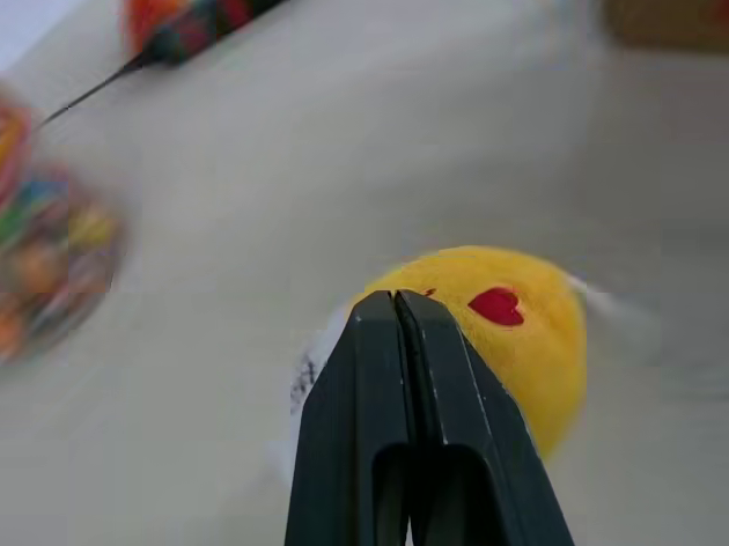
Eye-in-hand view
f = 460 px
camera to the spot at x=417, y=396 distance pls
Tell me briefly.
Approximately 6.5 cm.
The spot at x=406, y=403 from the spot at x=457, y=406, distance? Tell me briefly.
Around 0.7 cm, point to point.
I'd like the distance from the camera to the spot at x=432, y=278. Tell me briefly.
The camera is 11.4 cm from the spot at x=432, y=278.
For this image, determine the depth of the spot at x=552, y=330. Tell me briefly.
Depth: 11.1 cm.
